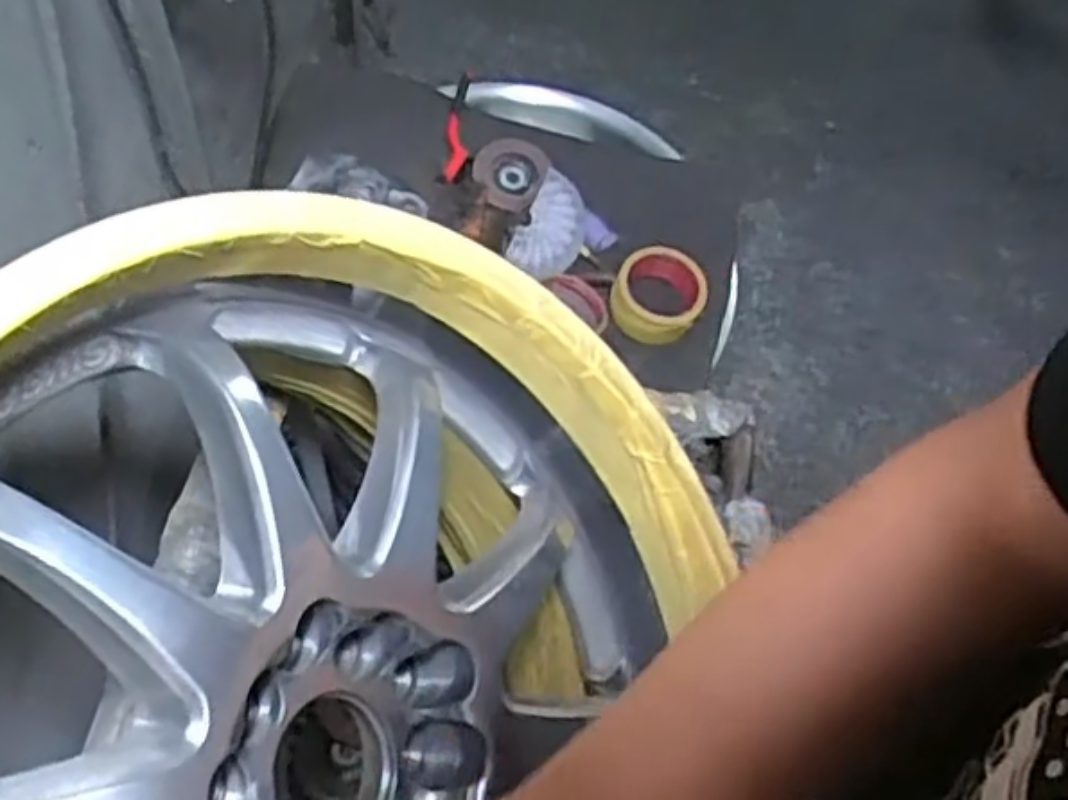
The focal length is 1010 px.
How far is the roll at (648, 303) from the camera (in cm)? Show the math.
Opposite edges: (659, 245), (659, 345)
Physical size ~ 10.2 cm
Size in the image = 345 - 245 = 100 px
Depth = focal length * physical size / size in the image = 1010 * 10.2 / 100 = 103.0 cm
